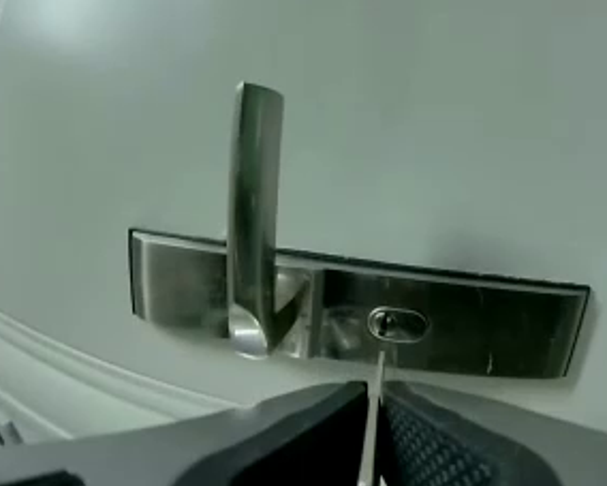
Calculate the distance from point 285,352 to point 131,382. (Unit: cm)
The distance is about 16 centimetres.

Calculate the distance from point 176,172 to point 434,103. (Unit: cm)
The distance is about 18 centimetres.

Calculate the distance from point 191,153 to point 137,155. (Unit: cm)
The distance is about 5 centimetres.

